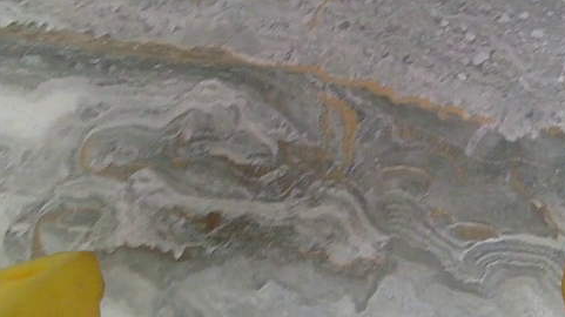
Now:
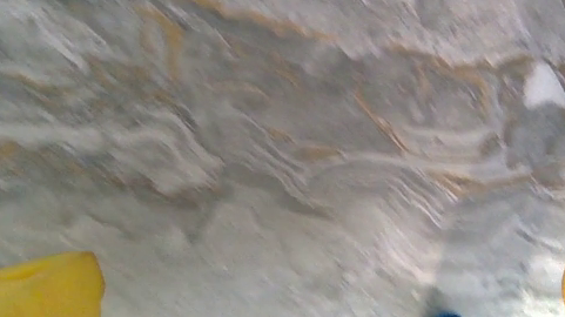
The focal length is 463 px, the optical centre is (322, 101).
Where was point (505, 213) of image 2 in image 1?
out of view
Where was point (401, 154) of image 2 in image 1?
[554, 236]
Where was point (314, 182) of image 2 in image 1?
[469, 260]
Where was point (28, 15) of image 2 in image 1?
[233, 104]
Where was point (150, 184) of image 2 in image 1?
[326, 256]
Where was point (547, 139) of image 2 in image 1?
out of view
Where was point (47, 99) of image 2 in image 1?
[245, 177]
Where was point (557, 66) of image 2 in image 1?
out of view
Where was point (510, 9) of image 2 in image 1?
out of view
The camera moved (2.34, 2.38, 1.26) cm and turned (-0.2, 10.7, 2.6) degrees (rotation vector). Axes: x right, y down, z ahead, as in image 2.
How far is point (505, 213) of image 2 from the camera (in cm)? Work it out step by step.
Same point in image 1: out of view, so can't triangulate
Depth: about 16.3 cm
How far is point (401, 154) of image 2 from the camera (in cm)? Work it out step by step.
Same point in image 1: (554, 236)
Lens distortion: small
Corrected for the turn = (554, 236) rotated by (0.2, -10.7, -2.6) degrees = (459, 217)
Parallax in y = 217 - 154 = 63 px
Pixels from centre = 217 - 101 = 116 px
Depth = (focal length * move down - pixels from centre * move ahead) / parallax = (463 * 2.38 - 116 * 1.26) / 63 = (1101.94 - 146.16) / 63 = 955.78 / 63 = 15.2 cm
